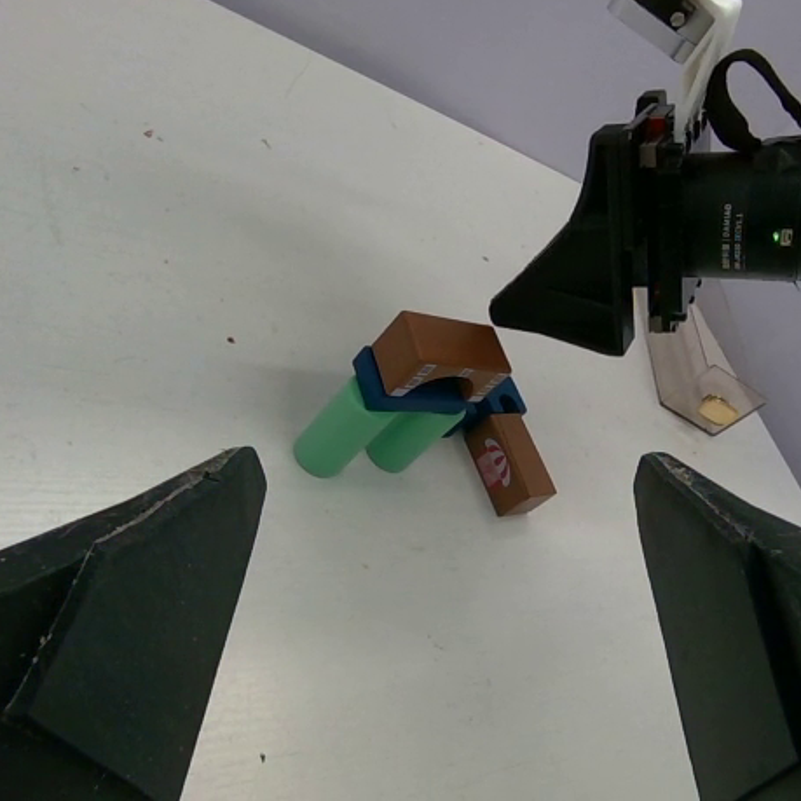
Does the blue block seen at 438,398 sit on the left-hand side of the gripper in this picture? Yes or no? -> yes
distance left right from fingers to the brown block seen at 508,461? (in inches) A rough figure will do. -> 1 in to the right
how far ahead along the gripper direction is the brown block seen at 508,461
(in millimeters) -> about 155 mm
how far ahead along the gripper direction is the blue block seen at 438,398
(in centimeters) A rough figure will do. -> about 13 cm
